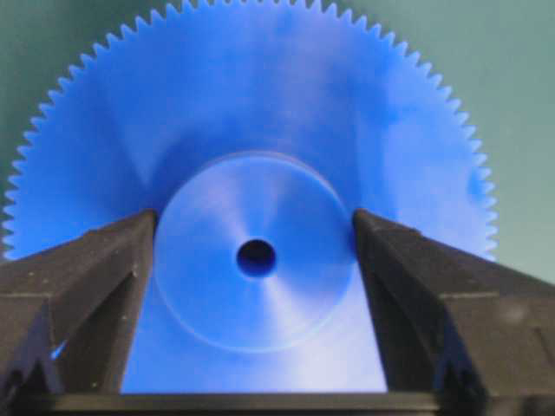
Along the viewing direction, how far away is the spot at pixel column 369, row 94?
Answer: 16 centimeters.
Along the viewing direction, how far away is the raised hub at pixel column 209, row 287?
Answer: 16 centimeters.
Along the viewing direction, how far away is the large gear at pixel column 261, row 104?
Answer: 16 centimeters.
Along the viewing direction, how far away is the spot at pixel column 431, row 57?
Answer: 18 centimeters.
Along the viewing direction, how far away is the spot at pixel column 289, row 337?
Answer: 16 centimeters.
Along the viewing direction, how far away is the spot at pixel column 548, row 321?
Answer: 8 centimeters.
